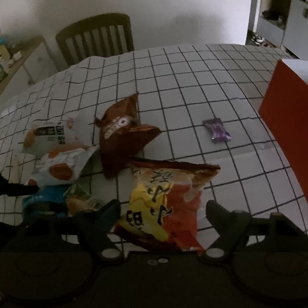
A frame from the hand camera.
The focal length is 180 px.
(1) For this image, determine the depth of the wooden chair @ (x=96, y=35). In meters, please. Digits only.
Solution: 0.795
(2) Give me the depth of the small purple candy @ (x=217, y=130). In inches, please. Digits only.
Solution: 9.2
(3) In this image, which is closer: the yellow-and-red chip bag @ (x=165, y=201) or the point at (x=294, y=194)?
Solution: yellow-and-red chip bag @ (x=165, y=201)
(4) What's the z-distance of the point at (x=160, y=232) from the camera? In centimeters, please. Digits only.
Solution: 12.1
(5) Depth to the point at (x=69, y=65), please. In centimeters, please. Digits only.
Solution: 89.9
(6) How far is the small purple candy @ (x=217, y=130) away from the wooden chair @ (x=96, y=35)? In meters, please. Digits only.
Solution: 0.944
